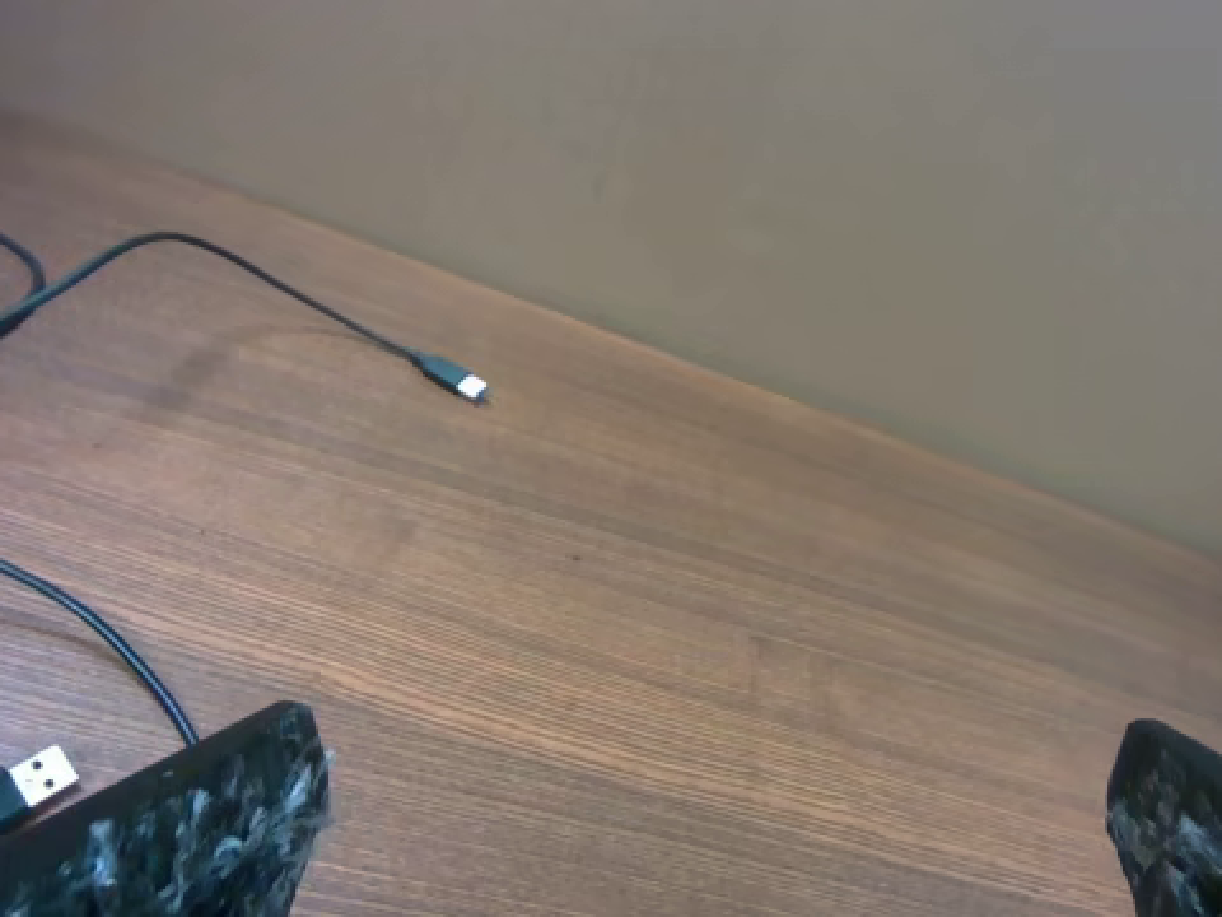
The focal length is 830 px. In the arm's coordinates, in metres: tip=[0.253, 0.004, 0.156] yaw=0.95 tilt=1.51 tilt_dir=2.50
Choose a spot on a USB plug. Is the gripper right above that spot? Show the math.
USB plug: at (21, 780)
Going straight down, the gripper lands: below the picture
Gap right in the picture ≈ -0.138 m
Gap up in the picture ≈ 0.082 m
Picture right, in the arm's axes = (cos(yaw), sin(yaw)) = (cos(0.95), sin(0.95)) = (0.582, 0.813)
Picture up, in the arm's axes = (-sin(yaw), cos(yaw)) = (-0.813, 0.582)
Move = gap right × picture right + gap up × picture up = -0.138 × (0.582, 0.813) + 0.082 × (-0.813, 0.582) = (-0.147, -0.064) m
Goal = tip + move = (0.253, 0.004) + (-0.147, -0.064) = (0.106, -0.060) m
Length of the move = √((-0.147)² + (-0.064)²) = 0.160 m
Lined up (within 0.02 m)? 0.160 ≥ 0.02, so no
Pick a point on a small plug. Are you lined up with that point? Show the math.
Small plug: at (459, 383)
Going straight down, the gripper lands: below the picture
Gap right in the picture ≈ -0.101 m
Gap up in the picture ≈ 0.364 m
Picture right, in the arm's axes = (cos(yaw), sin(yaw)) = (cos(0.95), sin(0.95)) = (0.582, 0.813)
Picture up, in the arm's axes = (-sin(yaw), cos(yaw)) = (-0.813, 0.582)
Move = gap right × picture right + gap up × picture up = -0.101 × (0.582, 0.813) + 0.364 × (-0.813, 0.582) = (-0.355, 0.130) m
Goal = tip + move = (0.253, 0.004) + (-0.355, 0.130) = (-0.102, 0.134) m
Length of the move = √((-0.355)² + 0.130²) = 0.378 m
Lined up (within 0.02 m)? 0.378 ≥ 0.02, so no
